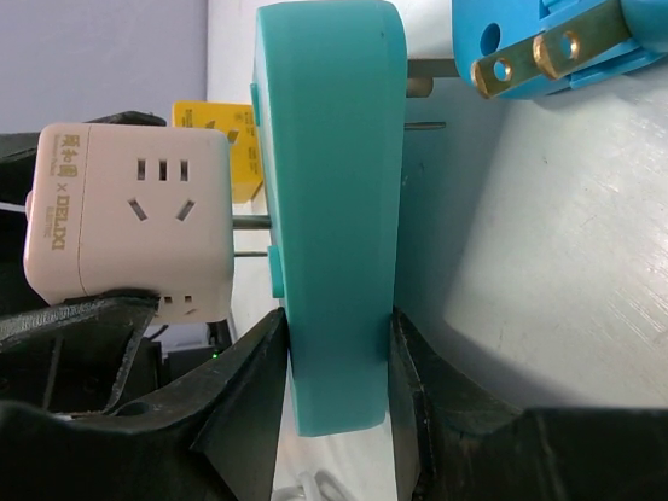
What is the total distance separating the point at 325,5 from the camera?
0.315 ft

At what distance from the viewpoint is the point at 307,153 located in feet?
0.34

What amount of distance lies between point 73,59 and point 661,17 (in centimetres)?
66.6

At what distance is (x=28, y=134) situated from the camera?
0.18 m

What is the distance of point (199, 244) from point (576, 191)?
100 mm

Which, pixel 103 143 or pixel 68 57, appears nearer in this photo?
pixel 103 143

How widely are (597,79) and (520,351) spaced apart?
0.06 metres

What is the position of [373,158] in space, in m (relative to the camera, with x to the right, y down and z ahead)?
(0.009, -0.020, 0.105)

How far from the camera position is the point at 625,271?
3.20 inches

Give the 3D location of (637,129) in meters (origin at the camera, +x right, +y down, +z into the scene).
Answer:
(0.051, -0.021, 0.078)

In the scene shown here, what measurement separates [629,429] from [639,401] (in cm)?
6.0

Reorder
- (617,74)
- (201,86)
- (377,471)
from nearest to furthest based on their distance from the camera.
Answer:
(617,74) < (377,471) < (201,86)

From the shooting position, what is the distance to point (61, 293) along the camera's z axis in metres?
0.14

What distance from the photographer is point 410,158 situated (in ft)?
0.50

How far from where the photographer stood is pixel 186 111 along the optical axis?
33.3cm

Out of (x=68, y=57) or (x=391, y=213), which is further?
(x=68, y=57)

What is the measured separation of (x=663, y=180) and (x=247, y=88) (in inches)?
14.23

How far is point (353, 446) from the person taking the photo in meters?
0.21

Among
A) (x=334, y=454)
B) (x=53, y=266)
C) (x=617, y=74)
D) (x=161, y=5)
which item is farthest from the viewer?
(x=161, y=5)

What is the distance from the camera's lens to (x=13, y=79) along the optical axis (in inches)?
22.81

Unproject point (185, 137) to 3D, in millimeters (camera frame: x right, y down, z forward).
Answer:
(-47, -36, 154)

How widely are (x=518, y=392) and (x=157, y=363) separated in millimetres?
473
